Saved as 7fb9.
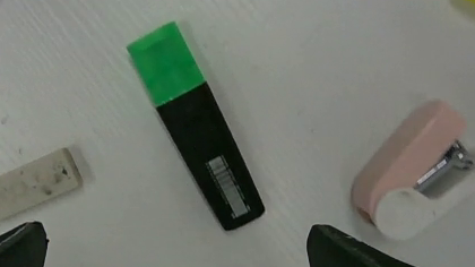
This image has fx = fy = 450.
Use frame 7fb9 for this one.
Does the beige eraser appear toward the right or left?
Left.
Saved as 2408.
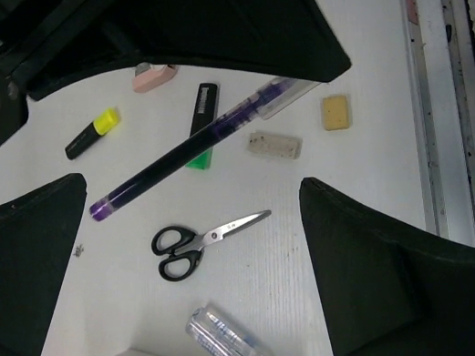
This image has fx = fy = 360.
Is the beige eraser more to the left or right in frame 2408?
Right.
